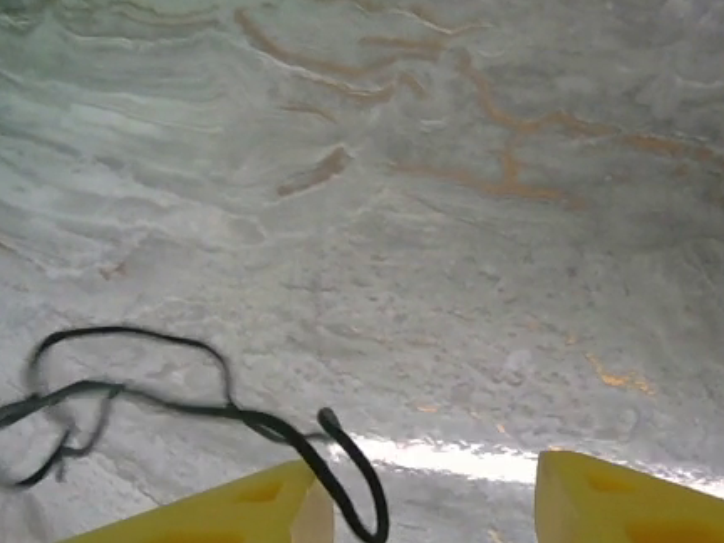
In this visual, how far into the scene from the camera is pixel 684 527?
0.228ft

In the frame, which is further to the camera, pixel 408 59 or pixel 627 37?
pixel 408 59

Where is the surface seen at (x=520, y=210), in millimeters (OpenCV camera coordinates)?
(36, -14, 145)

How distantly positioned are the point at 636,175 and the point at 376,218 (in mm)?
63

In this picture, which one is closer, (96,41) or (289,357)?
(289,357)

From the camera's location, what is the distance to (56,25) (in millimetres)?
212

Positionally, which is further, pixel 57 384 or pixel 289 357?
pixel 57 384

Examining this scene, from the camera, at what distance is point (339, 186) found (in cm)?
16.8

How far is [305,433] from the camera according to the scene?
7.26 inches

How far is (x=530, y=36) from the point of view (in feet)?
0.46

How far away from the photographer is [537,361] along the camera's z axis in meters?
0.15

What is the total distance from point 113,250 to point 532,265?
134 millimetres

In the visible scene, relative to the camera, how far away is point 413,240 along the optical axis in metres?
0.16

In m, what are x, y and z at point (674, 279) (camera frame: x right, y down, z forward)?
(0.065, 0.002, 0.131)

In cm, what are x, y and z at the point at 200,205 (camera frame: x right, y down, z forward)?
(-4.6, -1.9, 19.2)

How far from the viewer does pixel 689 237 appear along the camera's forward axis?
0.13 m

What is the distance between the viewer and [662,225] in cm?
13.1

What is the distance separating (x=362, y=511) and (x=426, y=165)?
0.09 m

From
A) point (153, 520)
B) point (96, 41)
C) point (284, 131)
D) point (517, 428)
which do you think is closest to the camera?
point (153, 520)

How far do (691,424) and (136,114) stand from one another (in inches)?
6.75

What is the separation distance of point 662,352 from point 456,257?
5.1 cm

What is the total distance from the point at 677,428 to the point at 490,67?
0.09 meters

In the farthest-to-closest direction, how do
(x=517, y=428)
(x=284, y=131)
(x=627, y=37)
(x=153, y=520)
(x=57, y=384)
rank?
1. (x=57, y=384)
2. (x=284, y=131)
3. (x=517, y=428)
4. (x=627, y=37)
5. (x=153, y=520)
